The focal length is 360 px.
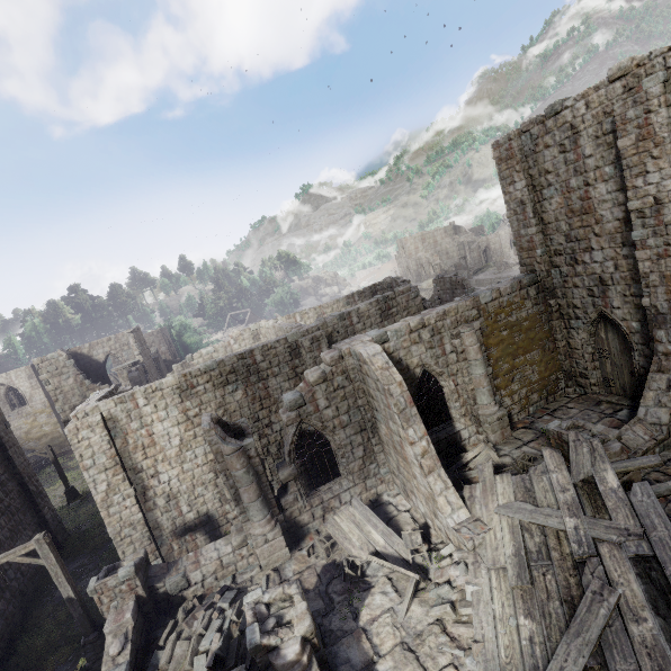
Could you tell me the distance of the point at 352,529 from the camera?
11.9 meters

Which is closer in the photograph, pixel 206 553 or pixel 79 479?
pixel 206 553

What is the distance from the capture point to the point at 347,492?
542 inches

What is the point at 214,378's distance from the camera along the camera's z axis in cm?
1558

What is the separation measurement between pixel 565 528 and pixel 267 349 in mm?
12144

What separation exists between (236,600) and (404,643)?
5403mm

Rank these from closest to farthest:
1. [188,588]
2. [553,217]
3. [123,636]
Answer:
[123,636] < [188,588] < [553,217]

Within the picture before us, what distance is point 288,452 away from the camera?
12.9 m

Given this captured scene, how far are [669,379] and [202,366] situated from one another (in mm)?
17043

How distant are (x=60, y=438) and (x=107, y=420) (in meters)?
37.0

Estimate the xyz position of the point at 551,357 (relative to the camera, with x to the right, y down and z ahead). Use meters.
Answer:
(9.91, 1.03, 16.65)

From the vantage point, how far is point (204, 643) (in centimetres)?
972

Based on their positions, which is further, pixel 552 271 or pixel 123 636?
pixel 552 271

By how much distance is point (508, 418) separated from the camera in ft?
52.7

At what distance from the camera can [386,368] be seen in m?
11.7

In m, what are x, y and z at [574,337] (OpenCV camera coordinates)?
(10.62, 0.09, 16.09)

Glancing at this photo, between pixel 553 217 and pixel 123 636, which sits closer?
pixel 123 636

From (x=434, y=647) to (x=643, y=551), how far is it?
198 inches

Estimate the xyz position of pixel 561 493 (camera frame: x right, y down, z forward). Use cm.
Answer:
(586, 412, 940)

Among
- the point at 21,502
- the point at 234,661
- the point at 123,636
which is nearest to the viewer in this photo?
the point at 234,661

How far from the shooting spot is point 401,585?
10.1m

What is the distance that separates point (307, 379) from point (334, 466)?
22.1ft

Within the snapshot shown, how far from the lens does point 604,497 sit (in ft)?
28.9
